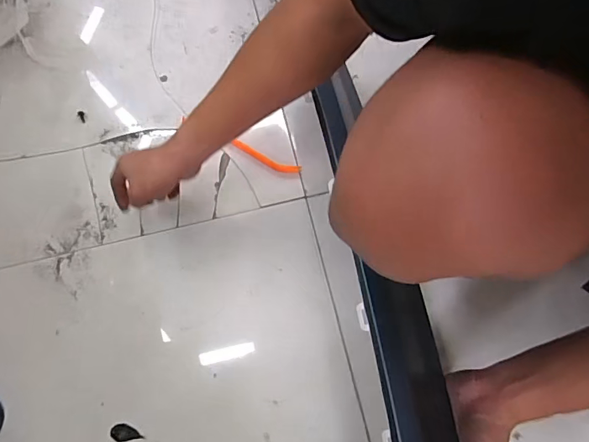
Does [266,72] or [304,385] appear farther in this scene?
[304,385]

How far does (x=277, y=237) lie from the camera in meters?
0.626

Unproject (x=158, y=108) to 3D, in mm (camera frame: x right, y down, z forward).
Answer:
(-216, -179, 679)

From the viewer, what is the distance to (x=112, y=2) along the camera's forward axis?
0.741 m

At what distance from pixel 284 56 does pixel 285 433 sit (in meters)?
0.456

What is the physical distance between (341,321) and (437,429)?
0.555 feet

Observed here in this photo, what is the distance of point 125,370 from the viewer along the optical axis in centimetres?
58.1

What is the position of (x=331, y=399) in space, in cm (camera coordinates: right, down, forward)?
(4.8, 23.2, 57.3)

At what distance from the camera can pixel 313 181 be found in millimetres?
641

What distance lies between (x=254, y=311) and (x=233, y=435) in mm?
156

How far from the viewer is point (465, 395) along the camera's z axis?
0.462 metres

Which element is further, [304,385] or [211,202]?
[211,202]

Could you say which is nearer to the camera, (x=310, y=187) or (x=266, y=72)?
(x=266, y=72)

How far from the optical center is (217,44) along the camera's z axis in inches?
28.14

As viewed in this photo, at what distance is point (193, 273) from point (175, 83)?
0.310m

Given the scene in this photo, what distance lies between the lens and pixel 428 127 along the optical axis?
214 mm

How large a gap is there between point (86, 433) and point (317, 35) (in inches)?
21.84

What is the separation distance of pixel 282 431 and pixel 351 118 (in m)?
0.411

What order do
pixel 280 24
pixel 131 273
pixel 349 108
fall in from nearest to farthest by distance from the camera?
1. pixel 280 24
2. pixel 349 108
3. pixel 131 273

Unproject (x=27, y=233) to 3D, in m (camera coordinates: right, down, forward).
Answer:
(-0.392, 0.018, 0.627)

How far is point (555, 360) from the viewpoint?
433 mm

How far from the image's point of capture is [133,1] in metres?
0.738

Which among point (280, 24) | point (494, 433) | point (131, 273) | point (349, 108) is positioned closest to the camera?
point (280, 24)
